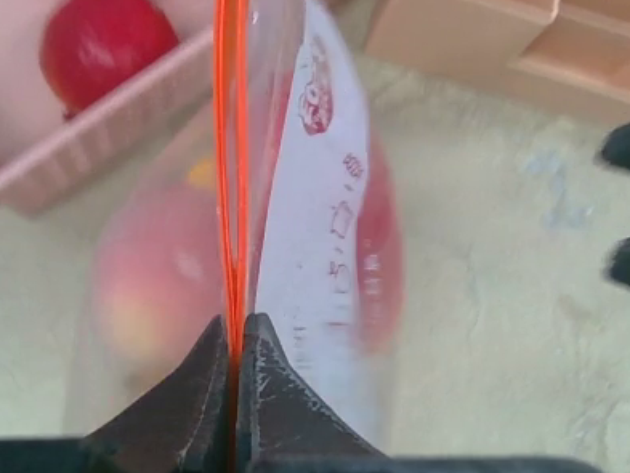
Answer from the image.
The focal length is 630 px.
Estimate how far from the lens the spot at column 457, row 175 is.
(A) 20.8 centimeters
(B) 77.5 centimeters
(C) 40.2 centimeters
(C)
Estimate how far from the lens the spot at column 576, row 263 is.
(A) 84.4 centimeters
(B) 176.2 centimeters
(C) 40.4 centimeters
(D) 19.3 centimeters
(C)
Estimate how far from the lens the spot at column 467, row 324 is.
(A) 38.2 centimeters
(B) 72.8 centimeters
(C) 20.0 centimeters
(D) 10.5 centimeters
(A)
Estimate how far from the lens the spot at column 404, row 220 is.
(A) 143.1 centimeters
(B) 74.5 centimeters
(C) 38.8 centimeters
(C)
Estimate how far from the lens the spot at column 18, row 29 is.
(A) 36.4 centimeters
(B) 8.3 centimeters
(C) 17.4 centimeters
(A)
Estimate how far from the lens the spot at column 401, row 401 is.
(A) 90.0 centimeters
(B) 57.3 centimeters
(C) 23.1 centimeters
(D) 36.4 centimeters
(D)
